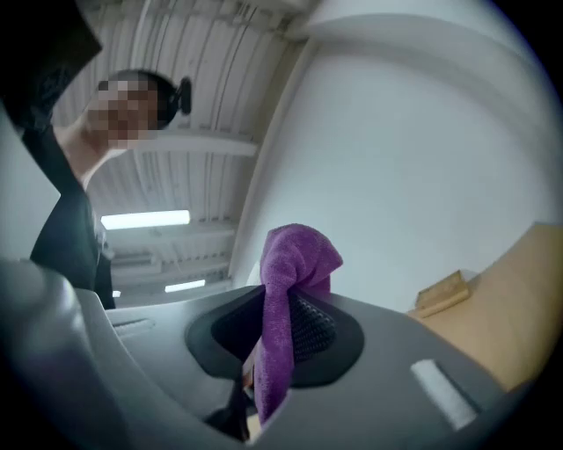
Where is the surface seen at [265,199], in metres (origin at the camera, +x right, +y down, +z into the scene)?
(-0.159, -0.233, 1.506)

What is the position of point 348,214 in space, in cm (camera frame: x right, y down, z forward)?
(39.7, -3.1, 70.9)

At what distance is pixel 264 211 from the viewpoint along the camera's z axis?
61.09 inches

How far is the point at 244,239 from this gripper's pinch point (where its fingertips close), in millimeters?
2157

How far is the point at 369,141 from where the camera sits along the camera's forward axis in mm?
553

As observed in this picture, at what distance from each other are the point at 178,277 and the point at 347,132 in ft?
12.934

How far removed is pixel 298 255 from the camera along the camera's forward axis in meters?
0.105

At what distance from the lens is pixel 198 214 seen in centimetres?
200.9

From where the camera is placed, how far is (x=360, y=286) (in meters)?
0.654

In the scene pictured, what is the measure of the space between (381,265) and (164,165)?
2.160 meters

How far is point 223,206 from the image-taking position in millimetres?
2121

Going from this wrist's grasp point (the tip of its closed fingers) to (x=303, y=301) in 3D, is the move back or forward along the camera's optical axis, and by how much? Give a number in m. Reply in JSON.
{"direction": "back", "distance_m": 0.025}

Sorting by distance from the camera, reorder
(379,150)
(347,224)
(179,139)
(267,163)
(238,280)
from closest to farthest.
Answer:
(379,150) < (347,224) < (179,139) < (267,163) < (238,280)

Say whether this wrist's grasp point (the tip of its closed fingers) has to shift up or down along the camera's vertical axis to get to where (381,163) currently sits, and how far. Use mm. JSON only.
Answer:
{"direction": "up", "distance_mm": 326}

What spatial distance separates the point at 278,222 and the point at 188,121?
1410 mm

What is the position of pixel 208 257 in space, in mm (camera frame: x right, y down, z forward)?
(-1716, 947, 2976)

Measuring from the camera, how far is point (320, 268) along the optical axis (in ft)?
0.362

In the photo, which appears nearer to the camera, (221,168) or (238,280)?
(221,168)

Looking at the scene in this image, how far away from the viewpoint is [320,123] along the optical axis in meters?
0.781

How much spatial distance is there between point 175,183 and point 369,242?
208.7cm

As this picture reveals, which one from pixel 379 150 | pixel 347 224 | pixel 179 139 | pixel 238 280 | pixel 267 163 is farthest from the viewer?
pixel 238 280

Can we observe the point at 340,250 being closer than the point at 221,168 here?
Yes

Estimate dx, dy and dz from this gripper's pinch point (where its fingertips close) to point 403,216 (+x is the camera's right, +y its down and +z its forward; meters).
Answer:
(0.563, -0.065, 0.363)

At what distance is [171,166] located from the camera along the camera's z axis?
1.273 metres

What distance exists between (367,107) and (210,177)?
1796mm

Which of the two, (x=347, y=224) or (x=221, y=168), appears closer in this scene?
(x=347, y=224)

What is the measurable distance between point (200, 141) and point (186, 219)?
84.6cm
